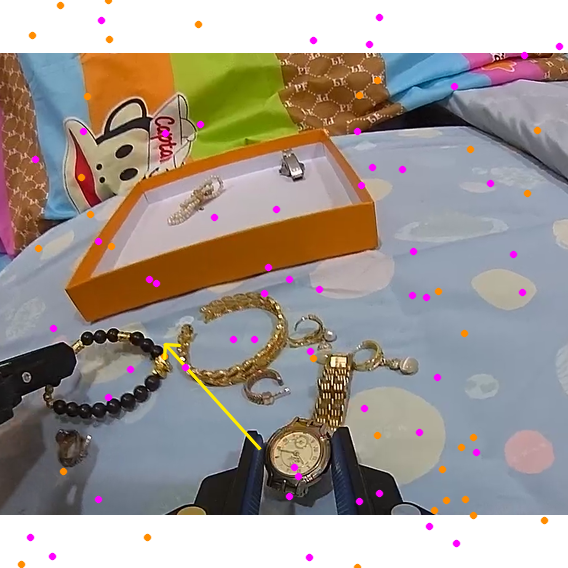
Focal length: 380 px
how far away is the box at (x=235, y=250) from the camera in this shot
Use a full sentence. Looking through the camera, the box at (x=235, y=250) is about 0.223 meters away.
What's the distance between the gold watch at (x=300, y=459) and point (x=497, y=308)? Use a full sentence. The segment joining the gold watch at (x=300, y=459) and point (x=497, y=308) has a length of 0.123 meters.
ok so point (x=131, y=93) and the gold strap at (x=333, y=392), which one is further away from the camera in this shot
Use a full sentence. Of the two, point (x=131, y=93) and the gold strap at (x=333, y=392), the farther is point (x=131, y=93).
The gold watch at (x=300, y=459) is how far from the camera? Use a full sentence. The distance between the lens and the gold watch at (x=300, y=459) is 0.110 meters.
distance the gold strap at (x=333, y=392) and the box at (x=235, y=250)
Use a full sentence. The direct distance between the gold strap at (x=333, y=392) and the box at (x=235, y=250) works out to 0.109 meters.
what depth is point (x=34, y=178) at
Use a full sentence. The camera sees point (x=34, y=178) at a depth of 0.524 meters.
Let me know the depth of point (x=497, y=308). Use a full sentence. The estimated depth of point (x=497, y=308) from the camera is 0.166 meters.
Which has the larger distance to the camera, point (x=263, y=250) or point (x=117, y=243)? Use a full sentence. Between point (x=263, y=250) and point (x=117, y=243), the greater distance from the camera belongs to point (x=117, y=243).
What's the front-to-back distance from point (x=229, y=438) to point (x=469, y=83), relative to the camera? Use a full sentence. Compared with point (x=229, y=438), point (x=469, y=83) is farther from the lens by 0.269 meters.
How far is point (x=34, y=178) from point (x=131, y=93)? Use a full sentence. Going straight from point (x=34, y=178) to point (x=131, y=93) covers 0.220 meters.
